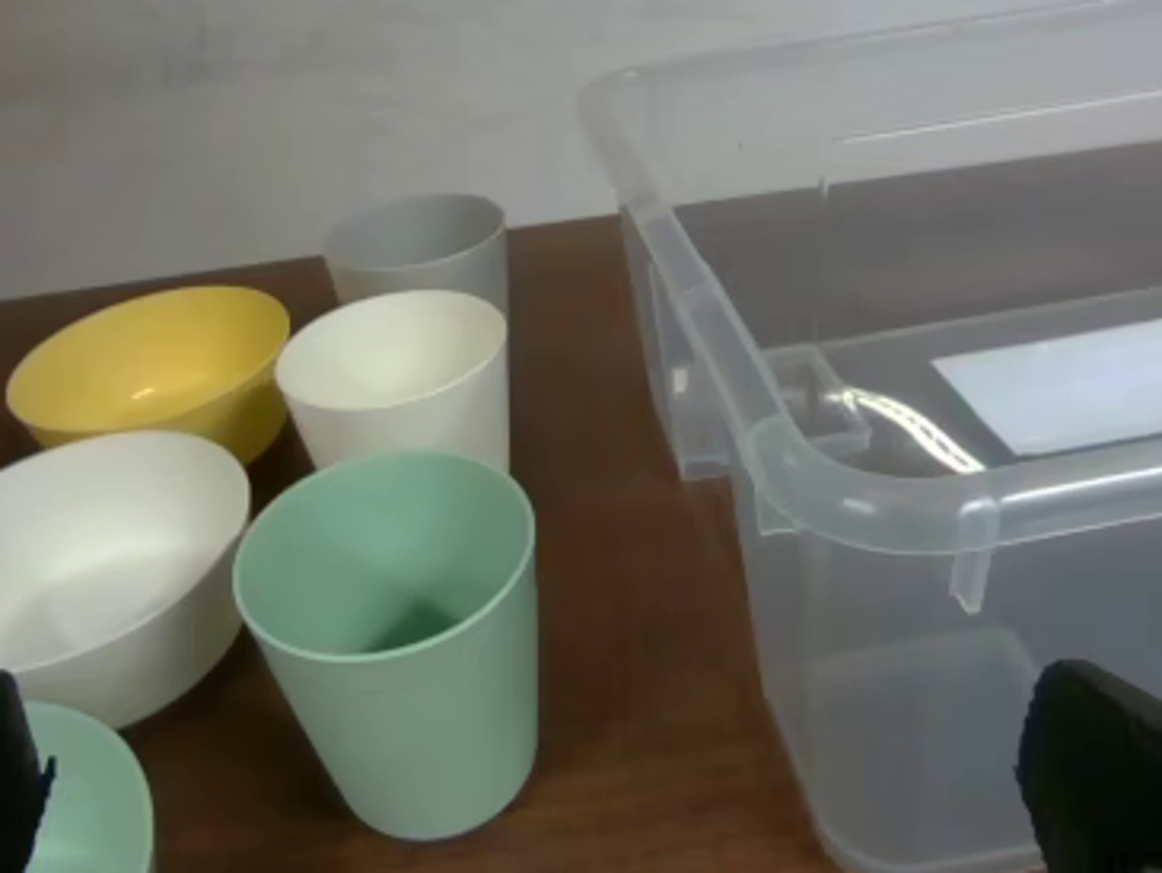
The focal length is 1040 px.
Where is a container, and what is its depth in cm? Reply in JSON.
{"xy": [1093, 269], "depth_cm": 45.1}
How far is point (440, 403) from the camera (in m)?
0.31
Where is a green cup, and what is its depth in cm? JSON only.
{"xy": [386, 587], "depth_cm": 29.8}
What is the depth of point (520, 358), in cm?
47.9
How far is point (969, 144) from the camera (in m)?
0.42
